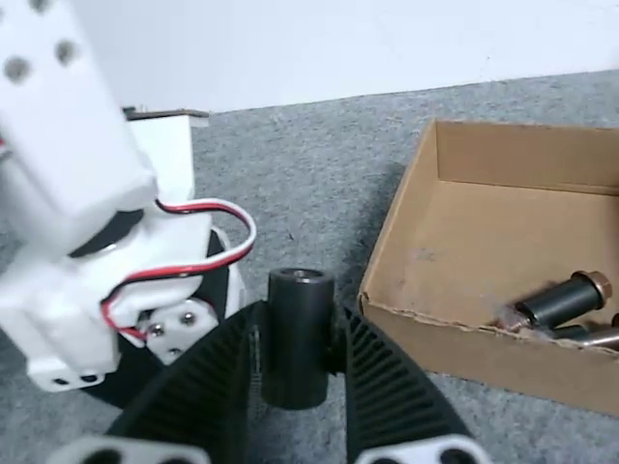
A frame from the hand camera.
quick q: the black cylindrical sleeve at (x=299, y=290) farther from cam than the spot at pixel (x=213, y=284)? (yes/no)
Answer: No
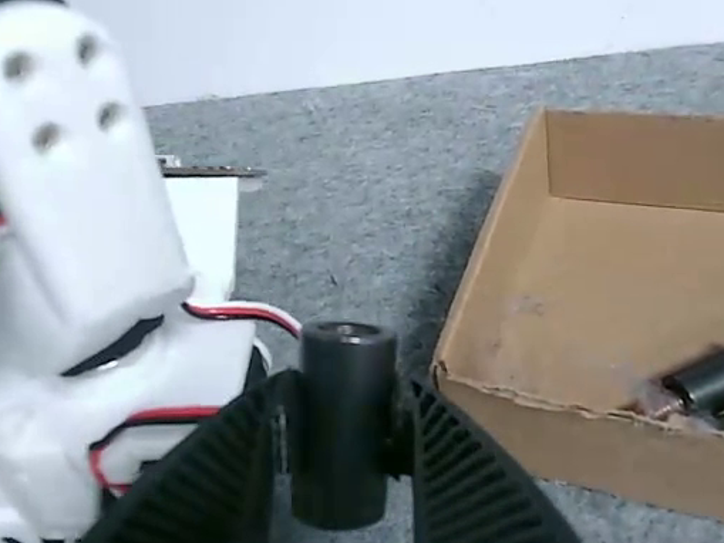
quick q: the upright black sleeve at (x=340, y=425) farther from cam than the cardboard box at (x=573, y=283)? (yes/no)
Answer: No
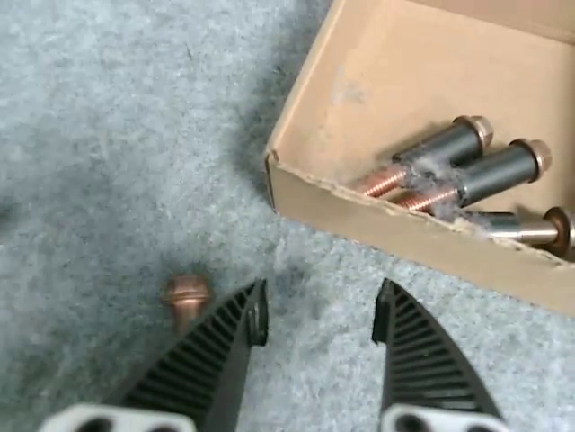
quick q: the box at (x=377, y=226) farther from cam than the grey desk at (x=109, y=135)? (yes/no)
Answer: No
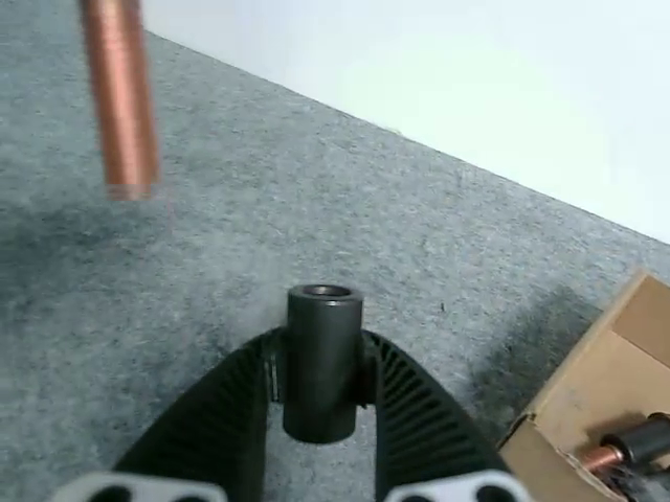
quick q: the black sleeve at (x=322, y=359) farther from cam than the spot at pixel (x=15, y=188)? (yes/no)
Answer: No
